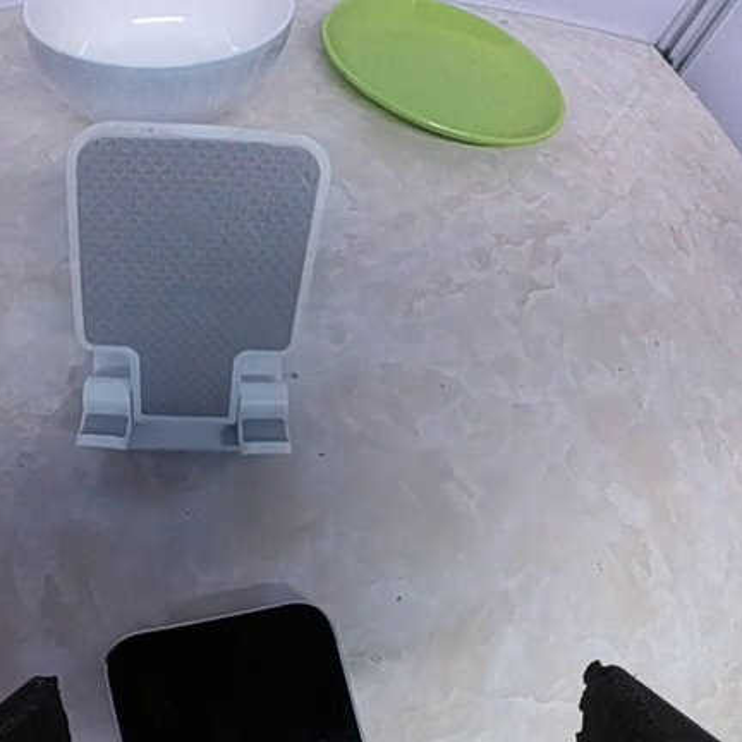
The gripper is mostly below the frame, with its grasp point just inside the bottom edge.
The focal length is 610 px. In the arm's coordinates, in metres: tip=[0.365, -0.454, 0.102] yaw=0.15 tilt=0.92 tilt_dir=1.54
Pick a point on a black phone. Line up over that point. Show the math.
Black phone: at (239, 711)
Going straight down, the gripper lands at: (263, 700)
Error right in the image: about -0.007 m
Error up in the image: about -0.004 m
Image right, in the arm's axes = (cos(yaw), sin(yaw)) = (cos(0.15), sin(0.15)) = (0.989, 0.149)
Image up, in the arm's axes = (-sin(yaw), cos(yaw)) = (-0.149, 0.989)
Move = error right * image right + error up * image up = -0.007 * (0.989, 0.149) + (-0.004) * (-0.149, 0.989) = (-0.006, -0.005) m
Goal = tip + move = (0.365, -0.454) + (-0.006, -0.005) = (0.359, -0.459) m
Distance to move = sqrt((-0.006)^2 + (-0.005)^2) = 0.008 m
Already lined up (within 0.02 m)? 0.008 < 0.02, so yes
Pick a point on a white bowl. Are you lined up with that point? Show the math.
White bowl: at (158, 42)
Going straight down, the gripper lands at: (263, 700)
Error right in the image: about -0.063 m
Error up in the image: about 0.277 m
Image right, in the arm's axes = (cos(yaw), sin(yaw)) = (cos(0.15), sin(0.15)) = (0.989, 0.149)
Image up, in the arm's axes = (-sin(yaw), cos(yaw)) = (-0.149, 0.989)
Move = error right * image right + error up * image up = -0.063 * (0.989, 0.149) + 0.277 * (-0.149, 0.989) = (-0.104, 0.265) m
Goal = tip + move = (0.365, -0.454) + (-0.104, 0.265) = (0.261, -0.189) m
Distance to move = sqrt((-0.104)^2 + 0.265^2) = 0.285 m
Lined up (within 0.02 m)? 0.285 >= 0.02, so no
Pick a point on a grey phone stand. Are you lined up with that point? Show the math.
Grey phone stand: at (198, 284)
Going straight down, the gripper lands at: (263, 700)
Error right in the image: about -0.027 m
Error up in the image: about 0.104 m
Image right, in the arm's axes = (cos(yaw), sin(yaw)) = (cos(0.15), sin(0.15)) = (0.989, 0.149)
Image up, in the arm's axes = (-sin(yaw), cos(yaw)) = (-0.149, 0.989)
Move = error right * image right + error up * image up = -0.027 * (0.989, 0.149) + 0.104 * (-0.149, 0.989) = (-0.042, 0.099) m
Goal = tip + move = (0.365, -0.454) + (-0.042, 0.099) = (0.323, -0.355) m
Distance to move = sqrt((-0.042)^2 + 0.099^2) = 0.108 m
Lined up (within 0.02 m)? 0.108 >= 0.02, so no
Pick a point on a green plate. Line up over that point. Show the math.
Green plate: at (445, 71)
Going straight down, the gripper lands at: (263, 700)
Error right in the image: about 0.097 m
Error up in the image: about 0.323 m
Image right, in the arm's axes = (cos(yaw), sin(yaw)) = (cos(0.15), sin(0.15)) = (0.989, 0.149)
Image up, in the arm's axes = (-sin(yaw), cos(yaw)) = (-0.149, 0.989)
Move = error right * image right + error up * image up = 0.097 * (0.989, 0.149) + 0.323 * (-0.149, 0.989) = (0.048, 0.334) m
Goal = tip + move = (0.365, -0.454) + (0.048, 0.334) = (0.413, -0.120) m
Distance to move = sqrt(0.048^2 + 0.334^2) = 0.337 m
Already lined up (within 0.02 m)? 0.337 >= 0.02, so no
